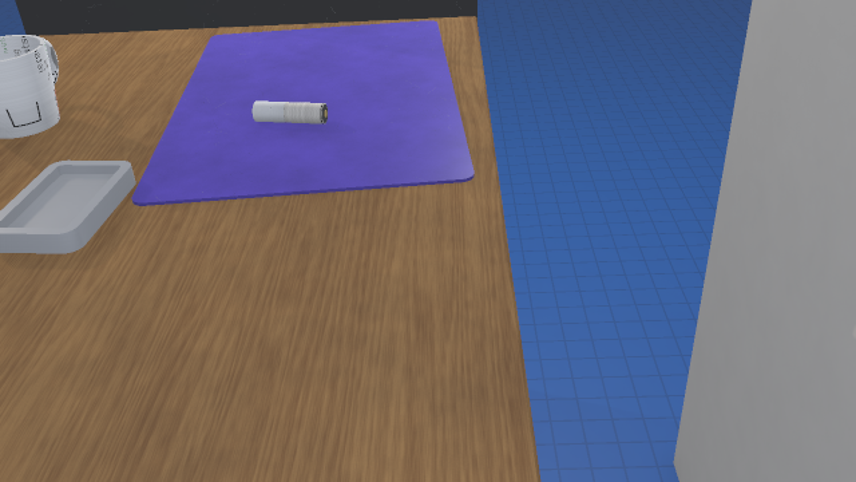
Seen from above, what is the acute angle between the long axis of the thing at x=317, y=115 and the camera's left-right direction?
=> 11°
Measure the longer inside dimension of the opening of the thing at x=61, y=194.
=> 0.094 m
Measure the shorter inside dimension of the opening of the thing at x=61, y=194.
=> 0.053 m
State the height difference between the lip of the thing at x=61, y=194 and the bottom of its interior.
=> 0.008 m
